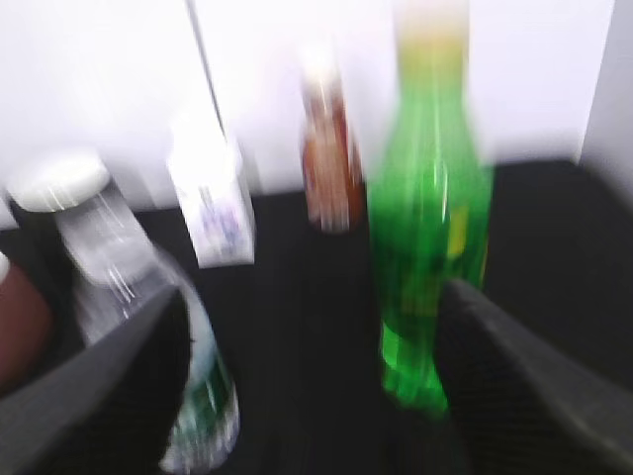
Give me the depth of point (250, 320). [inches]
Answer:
16.2 in.
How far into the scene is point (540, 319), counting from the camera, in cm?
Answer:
35.6 cm.
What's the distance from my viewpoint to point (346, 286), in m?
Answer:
0.417 m.
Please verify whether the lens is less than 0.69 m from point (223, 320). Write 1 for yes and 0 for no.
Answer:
1
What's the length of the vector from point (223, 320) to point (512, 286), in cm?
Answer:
23.9 cm.
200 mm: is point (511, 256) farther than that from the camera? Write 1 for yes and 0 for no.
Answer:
1
